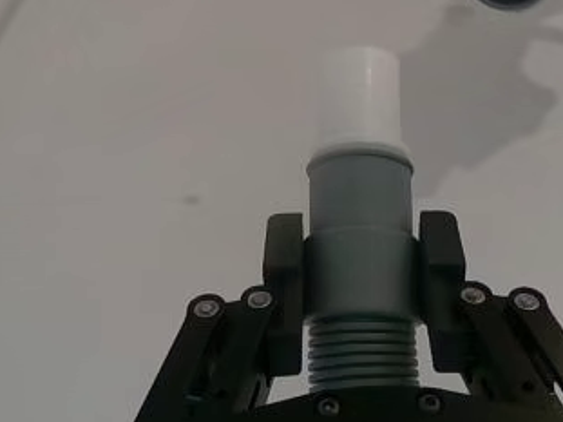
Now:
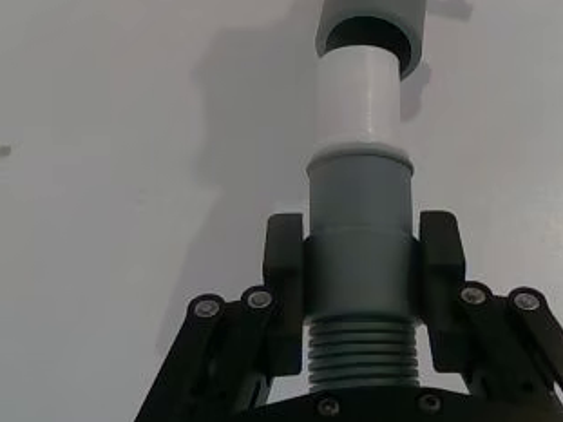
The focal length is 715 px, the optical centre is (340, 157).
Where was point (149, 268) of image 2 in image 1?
hidden
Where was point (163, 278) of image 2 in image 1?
hidden
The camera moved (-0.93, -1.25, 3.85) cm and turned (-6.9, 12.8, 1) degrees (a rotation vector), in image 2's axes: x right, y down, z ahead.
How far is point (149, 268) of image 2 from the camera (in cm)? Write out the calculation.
Match in image 1: hidden, so can't triangulate
Depth ≈ 26.9 cm
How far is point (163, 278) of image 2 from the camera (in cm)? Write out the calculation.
Match in image 1: hidden, so can't triangulate
Depth ≈ 26.8 cm
